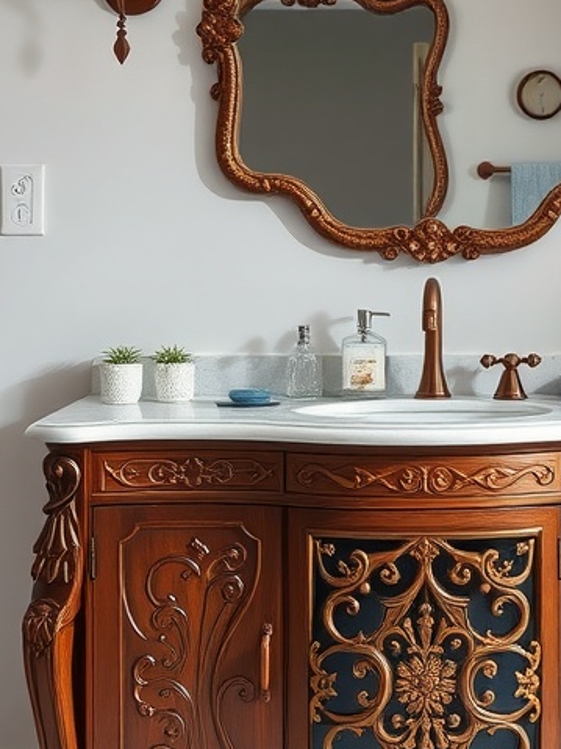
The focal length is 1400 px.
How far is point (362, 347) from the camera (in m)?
2.479
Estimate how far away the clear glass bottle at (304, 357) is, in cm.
249.6
